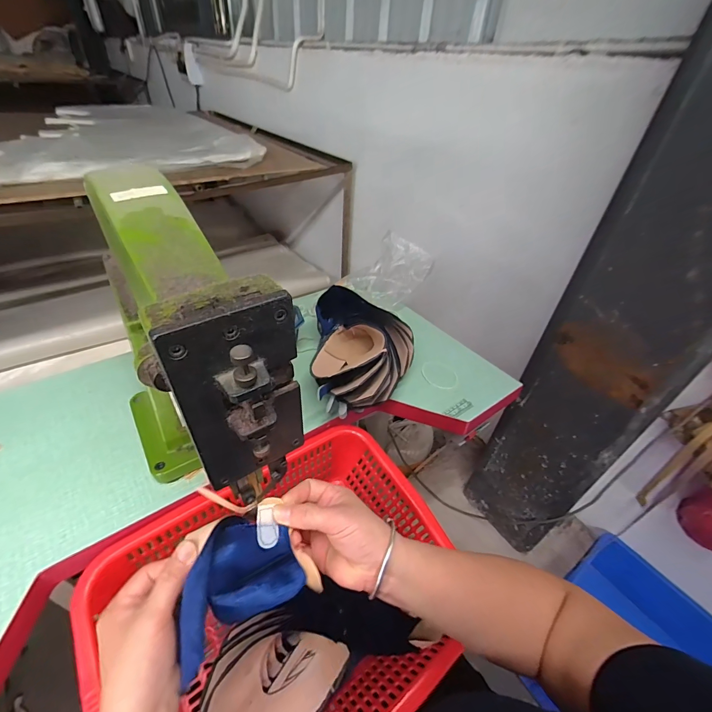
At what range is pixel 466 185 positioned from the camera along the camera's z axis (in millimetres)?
1079

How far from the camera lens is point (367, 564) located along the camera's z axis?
0.301m

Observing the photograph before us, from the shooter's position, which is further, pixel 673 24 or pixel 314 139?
pixel 314 139

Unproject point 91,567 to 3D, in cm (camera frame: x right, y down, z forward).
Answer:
(-31.3, 25.0, 41.8)

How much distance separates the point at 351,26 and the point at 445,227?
868 mm

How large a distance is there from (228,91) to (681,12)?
2151mm

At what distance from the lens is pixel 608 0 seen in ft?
2.287

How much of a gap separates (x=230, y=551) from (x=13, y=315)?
158.2 centimetres

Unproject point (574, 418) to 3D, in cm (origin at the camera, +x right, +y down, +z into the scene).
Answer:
(46.9, 13.4, 75.7)

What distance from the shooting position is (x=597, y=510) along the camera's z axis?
102.6 cm

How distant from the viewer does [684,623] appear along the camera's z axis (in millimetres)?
960

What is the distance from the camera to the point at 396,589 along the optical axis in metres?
0.305

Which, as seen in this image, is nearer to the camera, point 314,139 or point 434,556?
point 434,556

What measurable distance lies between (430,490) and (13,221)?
139.6cm

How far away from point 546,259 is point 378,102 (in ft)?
2.694

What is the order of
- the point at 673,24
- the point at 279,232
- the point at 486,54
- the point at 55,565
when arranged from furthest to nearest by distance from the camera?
1. the point at 279,232
2. the point at 486,54
3. the point at 673,24
4. the point at 55,565

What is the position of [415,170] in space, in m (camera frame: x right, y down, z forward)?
(0.207, -0.646, 1.227)

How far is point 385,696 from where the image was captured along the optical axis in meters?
0.416

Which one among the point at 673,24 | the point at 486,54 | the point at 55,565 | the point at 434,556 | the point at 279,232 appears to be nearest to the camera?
the point at 434,556

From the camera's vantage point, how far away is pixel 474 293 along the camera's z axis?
122.0 centimetres

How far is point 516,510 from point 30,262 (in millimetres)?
2201

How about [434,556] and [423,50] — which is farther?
[423,50]

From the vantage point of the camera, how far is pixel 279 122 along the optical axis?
1681 millimetres
